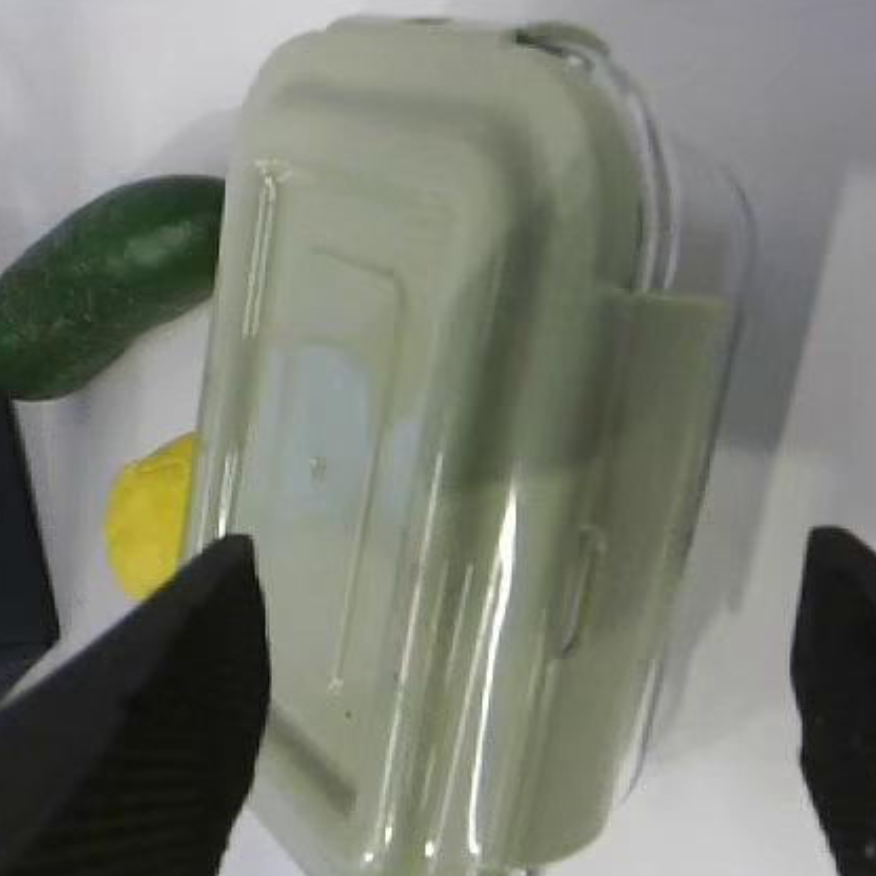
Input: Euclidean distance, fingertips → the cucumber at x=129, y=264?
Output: Looks like 20.5cm.
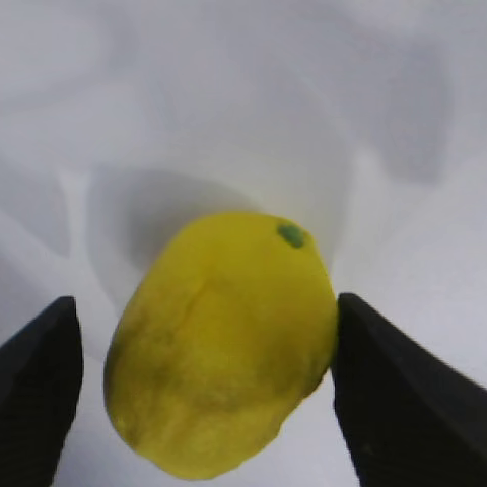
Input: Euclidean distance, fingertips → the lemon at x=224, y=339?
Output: Looks like 2.6cm.
